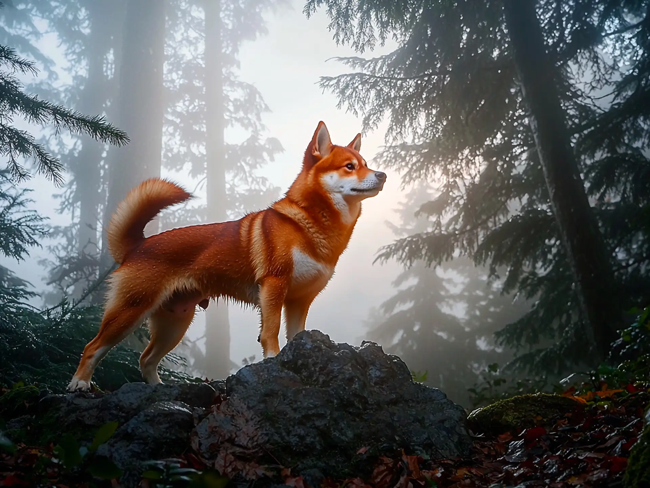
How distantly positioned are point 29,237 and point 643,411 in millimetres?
7094

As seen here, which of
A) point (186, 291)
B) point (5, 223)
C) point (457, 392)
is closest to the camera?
point (186, 291)

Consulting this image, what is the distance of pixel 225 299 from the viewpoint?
11.3 ft

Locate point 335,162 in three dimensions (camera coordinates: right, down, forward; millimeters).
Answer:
(83, -635, 3328)

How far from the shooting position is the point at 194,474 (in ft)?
5.23

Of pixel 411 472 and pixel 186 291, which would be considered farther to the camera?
pixel 186 291

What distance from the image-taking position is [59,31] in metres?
20.8

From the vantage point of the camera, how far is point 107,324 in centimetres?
307

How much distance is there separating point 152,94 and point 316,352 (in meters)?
10.0

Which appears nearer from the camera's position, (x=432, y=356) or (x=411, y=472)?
(x=411, y=472)

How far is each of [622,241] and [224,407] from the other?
729cm

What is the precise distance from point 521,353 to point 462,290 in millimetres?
4603

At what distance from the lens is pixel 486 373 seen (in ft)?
46.3

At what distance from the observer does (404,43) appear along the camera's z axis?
870 centimetres

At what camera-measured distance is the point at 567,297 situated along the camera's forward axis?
755 centimetres

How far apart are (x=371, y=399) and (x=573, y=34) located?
7284mm

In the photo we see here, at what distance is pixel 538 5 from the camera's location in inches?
298

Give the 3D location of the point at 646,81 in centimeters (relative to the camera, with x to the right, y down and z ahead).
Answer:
(500, -252, 664)

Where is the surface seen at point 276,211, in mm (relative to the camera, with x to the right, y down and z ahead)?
(-381, -255, 3373)

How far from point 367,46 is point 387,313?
43.4ft

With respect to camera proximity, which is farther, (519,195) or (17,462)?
(519,195)

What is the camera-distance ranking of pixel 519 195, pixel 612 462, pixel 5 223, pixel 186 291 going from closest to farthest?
pixel 612 462, pixel 186 291, pixel 5 223, pixel 519 195

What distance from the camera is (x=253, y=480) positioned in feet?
7.02
